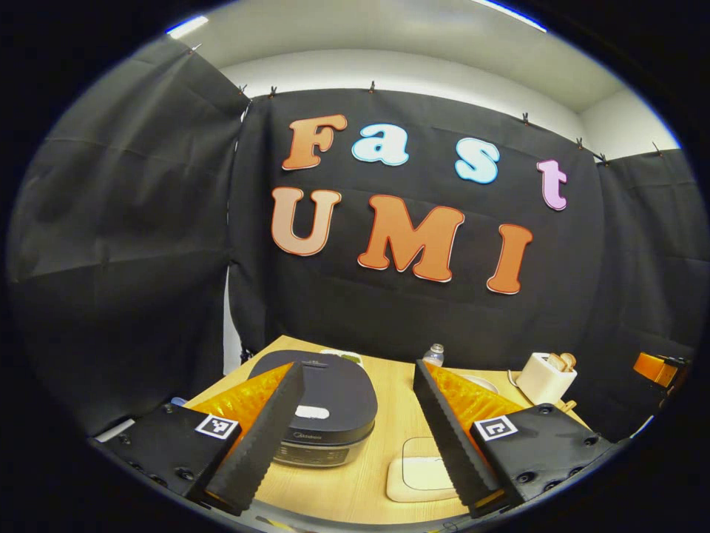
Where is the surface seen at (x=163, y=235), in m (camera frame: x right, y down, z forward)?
(-0.700, -0.131, 0.652)

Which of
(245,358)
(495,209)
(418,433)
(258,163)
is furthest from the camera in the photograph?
(245,358)

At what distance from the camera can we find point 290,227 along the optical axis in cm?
96.9

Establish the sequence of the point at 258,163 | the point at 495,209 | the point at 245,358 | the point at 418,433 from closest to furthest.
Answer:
1. the point at 418,433
2. the point at 495,209
3. the point at 258,163
4. the point at 245,358

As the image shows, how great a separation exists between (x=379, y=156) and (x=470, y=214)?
0.446m

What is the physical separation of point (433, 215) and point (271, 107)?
1.046 meters

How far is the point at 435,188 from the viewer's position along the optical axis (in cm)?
83.5

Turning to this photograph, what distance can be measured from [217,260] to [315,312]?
538 millimetres

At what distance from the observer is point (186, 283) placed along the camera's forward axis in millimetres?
788

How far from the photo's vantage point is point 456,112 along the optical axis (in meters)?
0.792

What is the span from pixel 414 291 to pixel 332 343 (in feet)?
1.442

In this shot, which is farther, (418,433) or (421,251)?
(421,251)

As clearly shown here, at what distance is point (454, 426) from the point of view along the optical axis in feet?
0.227

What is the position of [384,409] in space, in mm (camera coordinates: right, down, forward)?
(83, 447, 537)

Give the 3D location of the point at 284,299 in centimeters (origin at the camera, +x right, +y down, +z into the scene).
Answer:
(-32.3, 17.0, 103.8)

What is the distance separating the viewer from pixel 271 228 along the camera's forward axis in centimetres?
100.6

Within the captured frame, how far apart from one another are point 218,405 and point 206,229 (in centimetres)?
102.5

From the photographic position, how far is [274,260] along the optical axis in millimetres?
1031

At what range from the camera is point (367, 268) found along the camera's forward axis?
0.905 metres

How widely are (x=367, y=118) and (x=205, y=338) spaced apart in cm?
140.8

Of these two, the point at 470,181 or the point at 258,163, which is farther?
the point at 258,163

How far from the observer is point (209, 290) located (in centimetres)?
94.4

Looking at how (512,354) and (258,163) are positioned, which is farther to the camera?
(258,163)
